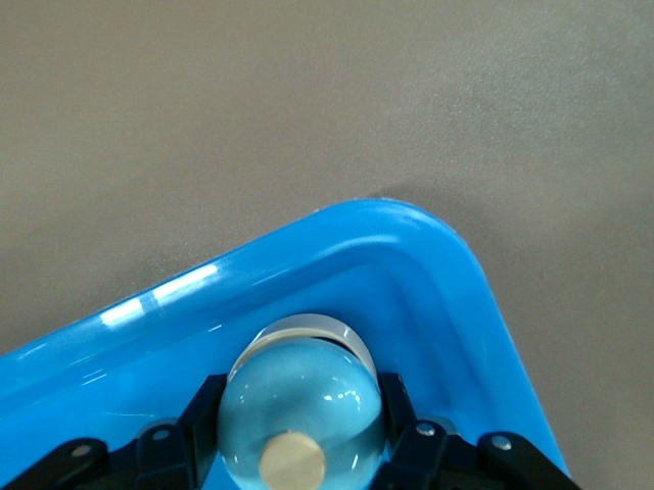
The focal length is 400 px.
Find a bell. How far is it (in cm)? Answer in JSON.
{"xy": [302, 403], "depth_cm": 11.9}
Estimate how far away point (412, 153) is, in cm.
14.9
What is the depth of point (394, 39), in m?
0.146
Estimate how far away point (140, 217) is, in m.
0.165
